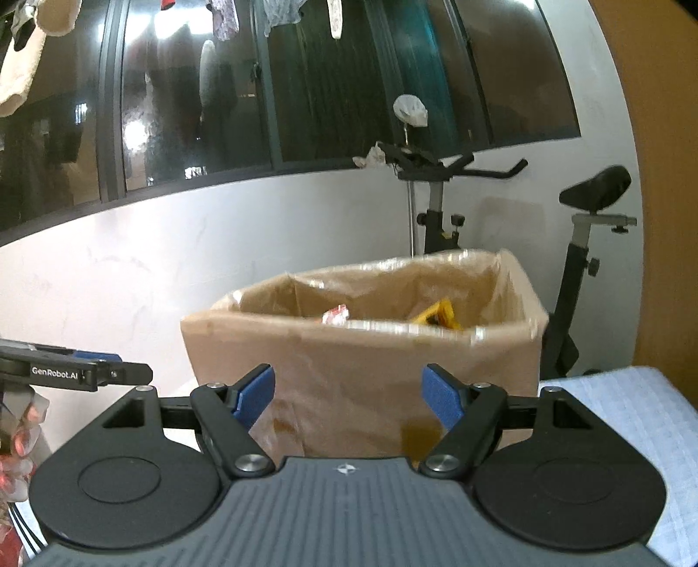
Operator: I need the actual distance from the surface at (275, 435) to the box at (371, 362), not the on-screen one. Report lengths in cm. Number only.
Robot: 12.8
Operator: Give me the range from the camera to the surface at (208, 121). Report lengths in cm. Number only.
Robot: 126.8
